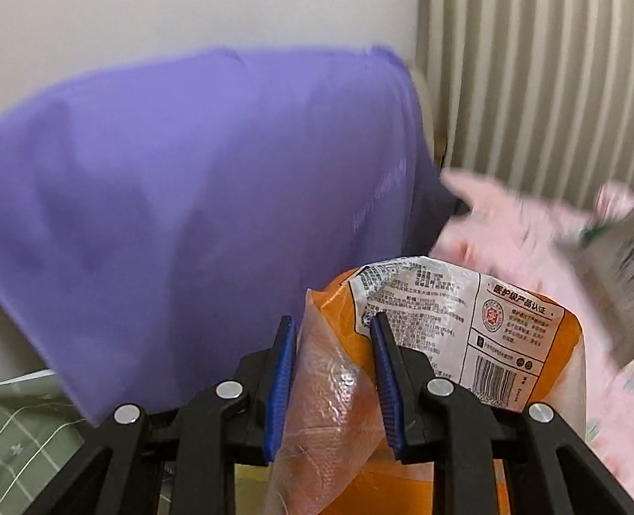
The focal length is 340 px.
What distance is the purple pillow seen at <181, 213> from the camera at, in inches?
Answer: roughly 9 in
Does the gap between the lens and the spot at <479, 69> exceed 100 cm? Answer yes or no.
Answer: yes
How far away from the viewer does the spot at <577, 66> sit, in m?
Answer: roughly 1.12 m
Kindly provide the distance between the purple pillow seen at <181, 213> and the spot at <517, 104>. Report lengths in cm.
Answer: roughly 180 cm
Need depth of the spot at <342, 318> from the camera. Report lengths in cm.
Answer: roughly 11 cm
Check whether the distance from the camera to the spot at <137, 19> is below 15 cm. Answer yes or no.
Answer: no
